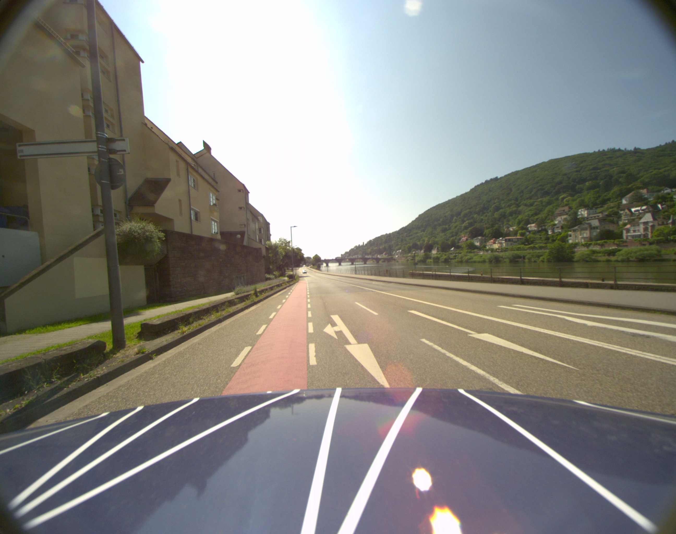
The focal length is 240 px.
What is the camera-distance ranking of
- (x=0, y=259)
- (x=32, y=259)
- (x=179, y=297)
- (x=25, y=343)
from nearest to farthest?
(x=25, y=343) → (x=0, y=259) → (x=32, y=259) → (x=179, y=297)

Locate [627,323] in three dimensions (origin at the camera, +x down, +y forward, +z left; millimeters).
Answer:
(1512, 6691, -8135)

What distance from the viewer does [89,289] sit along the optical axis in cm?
792

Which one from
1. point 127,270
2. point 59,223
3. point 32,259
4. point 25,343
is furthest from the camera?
point 127,270

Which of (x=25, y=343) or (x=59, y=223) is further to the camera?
(x=59, y=223)

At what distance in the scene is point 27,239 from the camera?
7.00 m

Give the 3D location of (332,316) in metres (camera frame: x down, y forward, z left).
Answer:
(1.67, 8.42, 0.24)

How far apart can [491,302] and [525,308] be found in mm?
1724

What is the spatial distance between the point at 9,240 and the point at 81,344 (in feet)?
14.7

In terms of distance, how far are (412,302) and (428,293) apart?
4.76 meters

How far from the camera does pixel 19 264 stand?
22.2 ft

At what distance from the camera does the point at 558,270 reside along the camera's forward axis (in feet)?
40.8

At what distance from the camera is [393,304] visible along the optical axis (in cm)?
1110

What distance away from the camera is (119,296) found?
9210 millimetres

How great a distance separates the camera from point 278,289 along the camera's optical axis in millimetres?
18632

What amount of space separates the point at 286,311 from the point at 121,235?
266 inches

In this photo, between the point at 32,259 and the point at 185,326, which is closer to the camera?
the point at 185,326

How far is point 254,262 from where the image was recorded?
85.0 feet

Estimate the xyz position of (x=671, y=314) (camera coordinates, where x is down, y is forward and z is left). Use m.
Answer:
(1.30, 6.99, -9.79)

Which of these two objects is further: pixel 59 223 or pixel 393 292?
pixel 393 292

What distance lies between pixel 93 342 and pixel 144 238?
5.44 meters

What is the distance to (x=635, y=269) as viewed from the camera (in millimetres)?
9801

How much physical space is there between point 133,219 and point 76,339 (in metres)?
10.9
